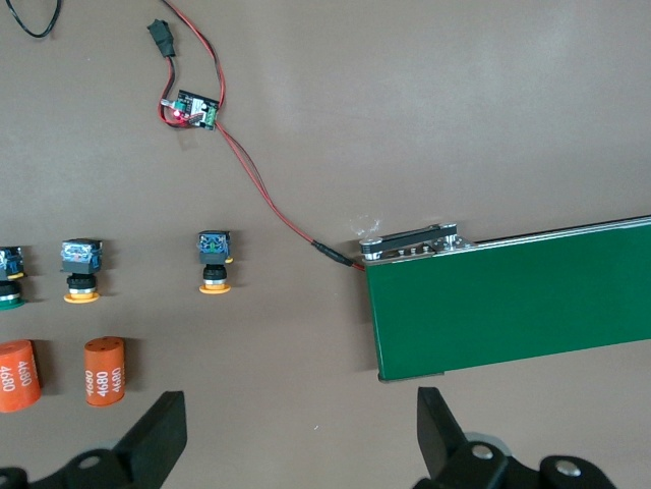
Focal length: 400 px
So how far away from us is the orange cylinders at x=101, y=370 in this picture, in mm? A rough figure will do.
approx. 503 mm
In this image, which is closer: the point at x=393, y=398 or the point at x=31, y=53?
the point at x=31, y=53
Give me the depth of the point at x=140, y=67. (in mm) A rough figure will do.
approx. 464 mm
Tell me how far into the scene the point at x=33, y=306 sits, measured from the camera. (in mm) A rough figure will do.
approx. 526 mm
